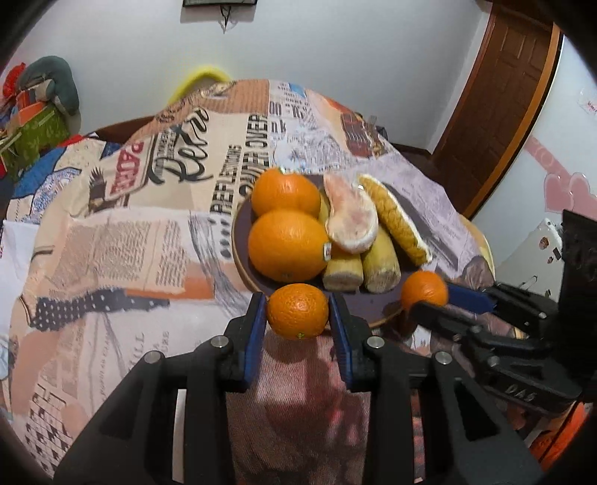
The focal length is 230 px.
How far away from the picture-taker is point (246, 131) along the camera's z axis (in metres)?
0.410

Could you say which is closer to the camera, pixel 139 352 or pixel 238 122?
pixel 139 352

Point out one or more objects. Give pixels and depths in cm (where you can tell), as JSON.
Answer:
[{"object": "dark round plate", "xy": [238, 238], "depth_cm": 20.1}, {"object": "small mandarin", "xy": [297, 311], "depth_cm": 10.8}, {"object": "wooden door", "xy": [496, 93]}]

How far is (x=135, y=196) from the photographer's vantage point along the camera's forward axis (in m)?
0.211

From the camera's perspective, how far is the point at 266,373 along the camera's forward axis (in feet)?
0.462

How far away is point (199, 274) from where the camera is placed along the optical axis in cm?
18.0

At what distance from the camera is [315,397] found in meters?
0.133

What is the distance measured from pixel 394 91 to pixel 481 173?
3.423 ft

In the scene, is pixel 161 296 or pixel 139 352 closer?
pixel 139 352

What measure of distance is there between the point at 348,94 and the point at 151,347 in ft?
5.821

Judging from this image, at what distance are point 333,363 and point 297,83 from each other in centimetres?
156.0

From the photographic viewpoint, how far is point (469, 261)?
29.0 cm

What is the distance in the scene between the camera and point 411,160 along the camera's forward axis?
1.908 meters

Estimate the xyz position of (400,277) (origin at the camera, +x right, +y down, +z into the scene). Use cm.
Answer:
(10.2, 3.7, 21.3)

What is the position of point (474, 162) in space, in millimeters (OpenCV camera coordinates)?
(1598, -712, 1553)

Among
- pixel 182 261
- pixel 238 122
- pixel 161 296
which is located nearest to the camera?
pixel 161 296

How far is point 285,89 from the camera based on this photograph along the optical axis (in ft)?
1.767

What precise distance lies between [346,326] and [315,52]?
1.578m
